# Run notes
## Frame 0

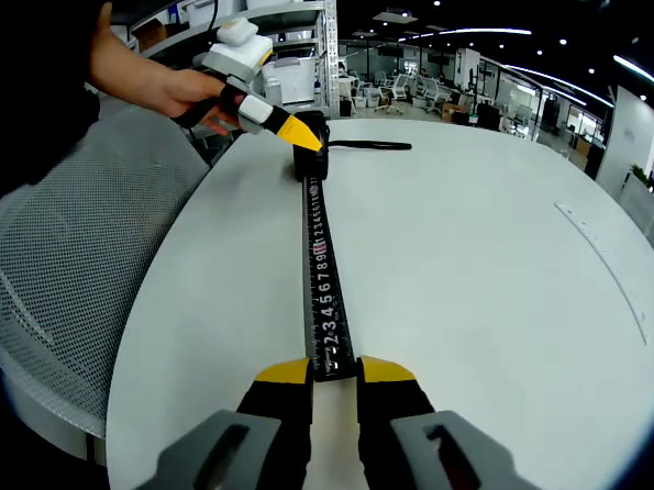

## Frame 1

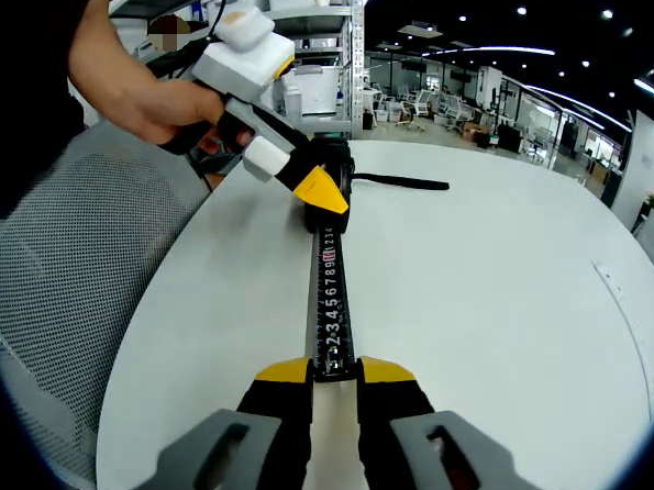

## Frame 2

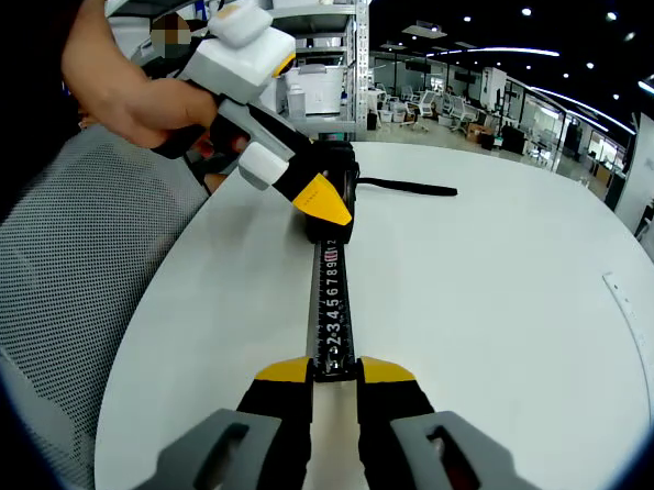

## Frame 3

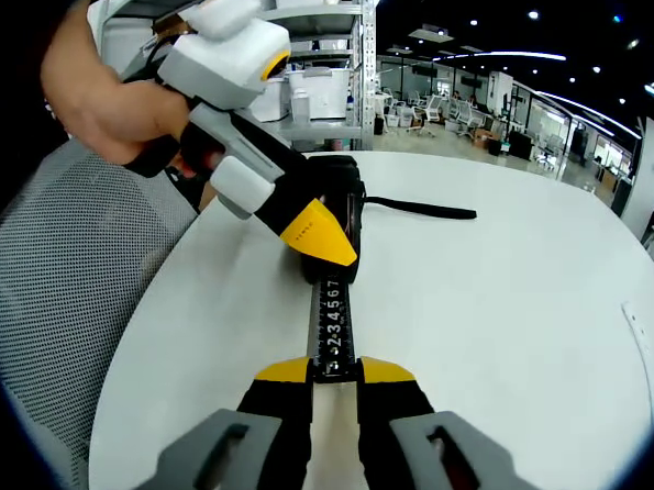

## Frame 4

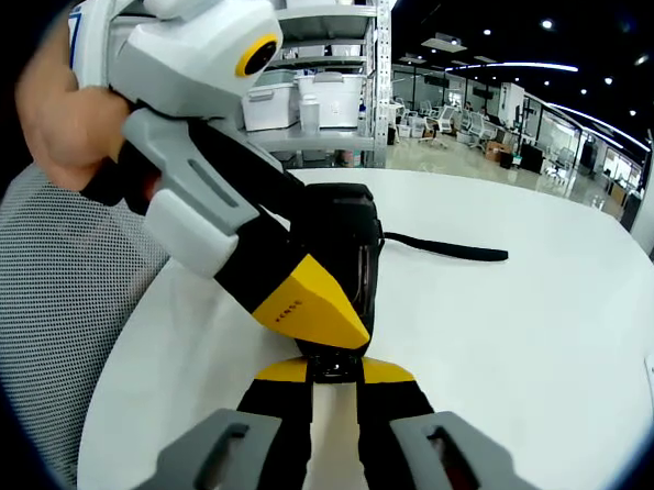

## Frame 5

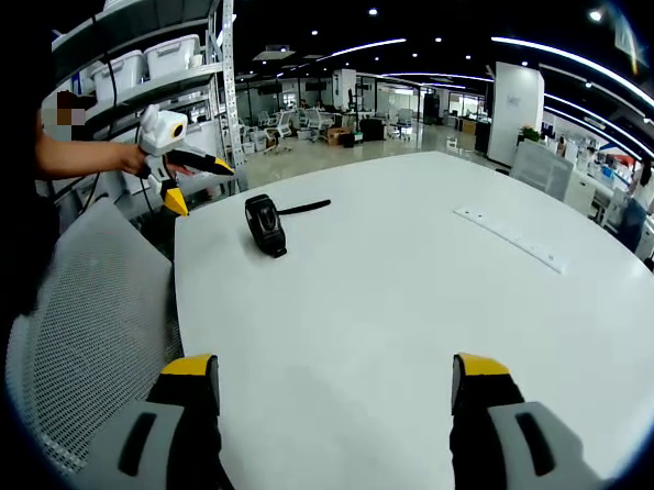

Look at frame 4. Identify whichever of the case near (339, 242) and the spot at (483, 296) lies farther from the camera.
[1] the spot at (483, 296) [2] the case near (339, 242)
[1]
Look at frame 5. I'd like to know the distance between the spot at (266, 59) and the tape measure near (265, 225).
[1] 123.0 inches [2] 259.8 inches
[2]
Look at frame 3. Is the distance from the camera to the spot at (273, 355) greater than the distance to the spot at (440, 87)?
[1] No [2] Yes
[1]
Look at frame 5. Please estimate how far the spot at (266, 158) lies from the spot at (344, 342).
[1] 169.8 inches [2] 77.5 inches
[1]
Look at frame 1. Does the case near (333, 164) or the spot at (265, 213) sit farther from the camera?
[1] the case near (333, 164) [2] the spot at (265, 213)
[2]
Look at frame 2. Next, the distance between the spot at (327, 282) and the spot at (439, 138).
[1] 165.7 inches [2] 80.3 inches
[1]
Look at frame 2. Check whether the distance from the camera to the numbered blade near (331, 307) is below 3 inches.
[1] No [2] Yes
[1]
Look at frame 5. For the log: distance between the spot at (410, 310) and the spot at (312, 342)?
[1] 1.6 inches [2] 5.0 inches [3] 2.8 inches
[2]
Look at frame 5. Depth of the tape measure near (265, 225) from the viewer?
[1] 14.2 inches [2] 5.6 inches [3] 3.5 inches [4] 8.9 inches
[1]
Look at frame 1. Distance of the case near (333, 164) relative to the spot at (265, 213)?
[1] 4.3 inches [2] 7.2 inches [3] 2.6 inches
[1]
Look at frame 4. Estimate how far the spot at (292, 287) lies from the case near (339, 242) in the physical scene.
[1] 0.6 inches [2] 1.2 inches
[2]
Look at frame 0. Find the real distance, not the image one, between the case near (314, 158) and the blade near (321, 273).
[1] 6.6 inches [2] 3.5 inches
[1]
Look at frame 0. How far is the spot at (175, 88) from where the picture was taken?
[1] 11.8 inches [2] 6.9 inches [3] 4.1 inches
[2]
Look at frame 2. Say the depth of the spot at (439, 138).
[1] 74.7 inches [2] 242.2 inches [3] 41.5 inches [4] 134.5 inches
[4]
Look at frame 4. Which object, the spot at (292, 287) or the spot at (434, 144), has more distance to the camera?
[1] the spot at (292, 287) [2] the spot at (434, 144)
[2]
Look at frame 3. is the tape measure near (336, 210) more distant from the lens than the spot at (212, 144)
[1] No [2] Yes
[2]
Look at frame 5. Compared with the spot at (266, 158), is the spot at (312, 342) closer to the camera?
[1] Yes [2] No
[1]
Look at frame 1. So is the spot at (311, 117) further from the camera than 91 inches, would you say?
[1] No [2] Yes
[1]
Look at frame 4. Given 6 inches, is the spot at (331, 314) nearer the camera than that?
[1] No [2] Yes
[2]
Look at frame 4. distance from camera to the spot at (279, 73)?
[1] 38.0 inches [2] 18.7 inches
[1]
